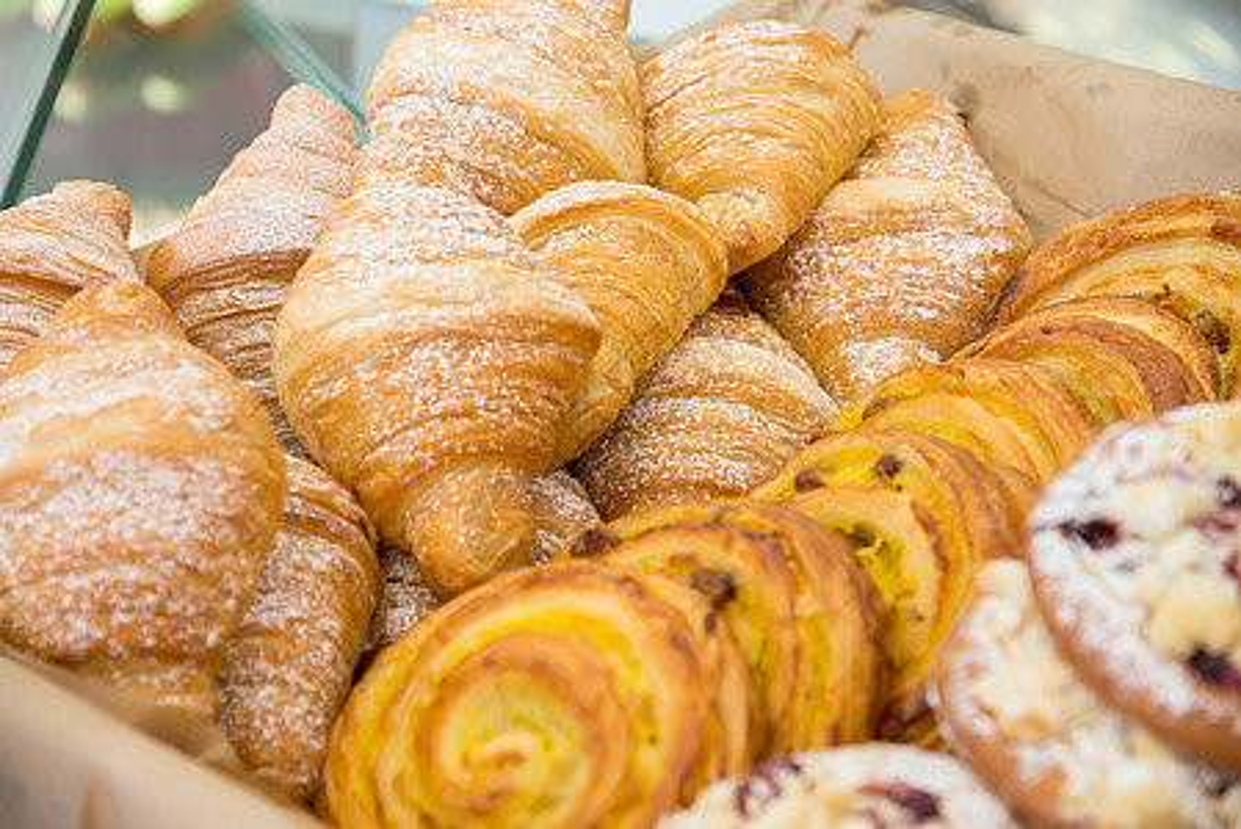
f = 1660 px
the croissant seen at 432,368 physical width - 3.8 inches
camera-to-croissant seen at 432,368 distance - 19.5 inches
